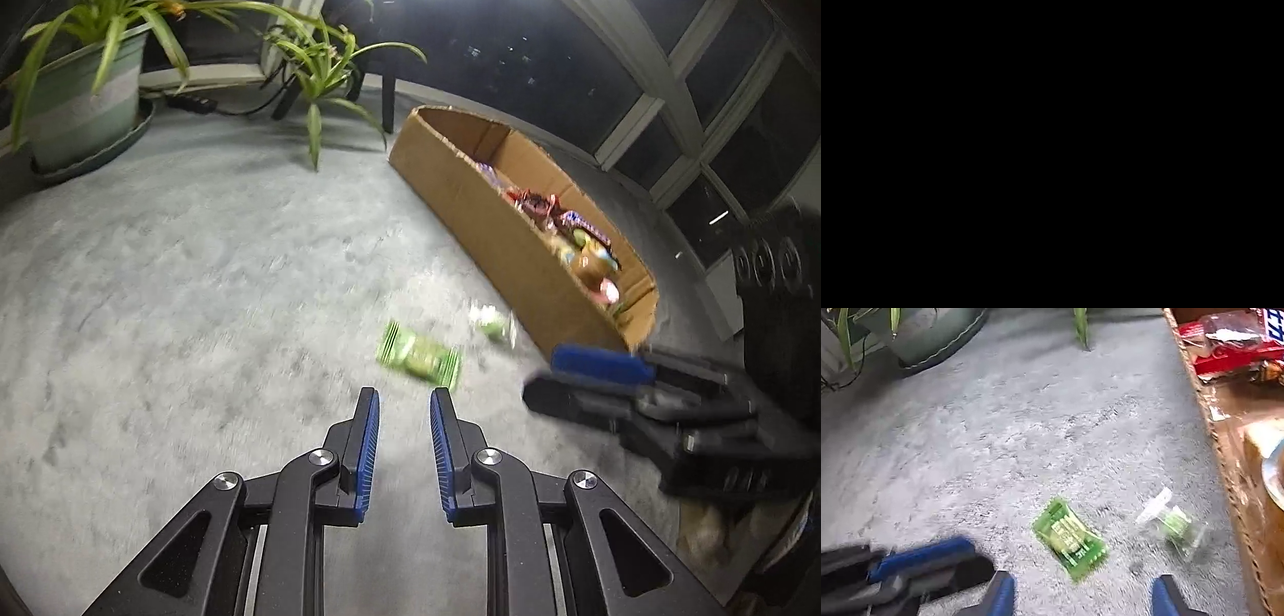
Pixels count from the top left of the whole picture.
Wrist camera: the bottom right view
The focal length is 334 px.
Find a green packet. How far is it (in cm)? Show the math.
Location: (1070, 540)
Edge pixels: (1052, 551), (1085, 524)
Span in pixels = sqrt((1085 - 1052)**2 + (551 - 524)**2) = 43 px
Physical span ~ 2.4 cm
Distance = focal length * physical span / span in pixels = 334 * 2.4 / 43 = 18.6 cm
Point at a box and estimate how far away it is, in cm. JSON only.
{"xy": [1229, 490], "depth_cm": 10.6}
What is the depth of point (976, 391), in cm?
30.1
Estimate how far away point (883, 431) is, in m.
0.343
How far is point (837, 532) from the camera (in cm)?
28.6
